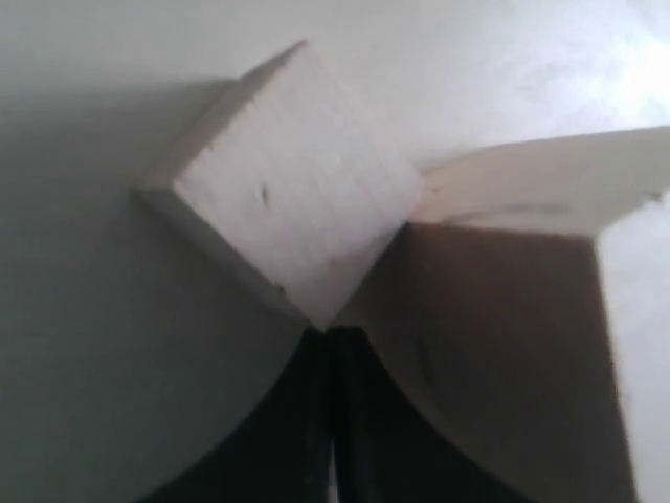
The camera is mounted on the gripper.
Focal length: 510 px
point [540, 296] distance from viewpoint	0.090 meters
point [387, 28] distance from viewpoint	0.153 meters
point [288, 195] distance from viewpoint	0.098 meters
